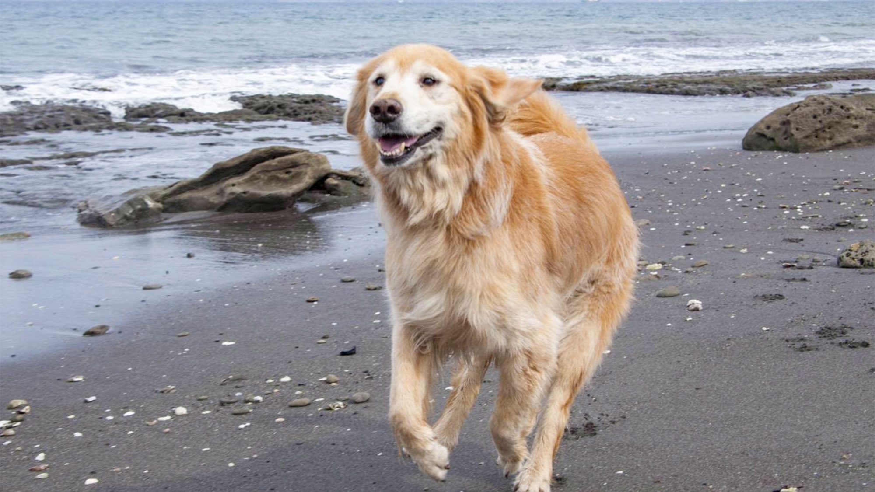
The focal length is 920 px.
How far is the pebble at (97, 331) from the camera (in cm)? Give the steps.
Edge pixels: (82, 333), (109, 328)
True size: about 17.4 cm
Size in pixels = sqrt((109 - 82)^2 + (333 - 328)^2) = 27 px
Depth = focal length * true size / size in pixels = 920 * 17.4 / 27 = 592.9 cm
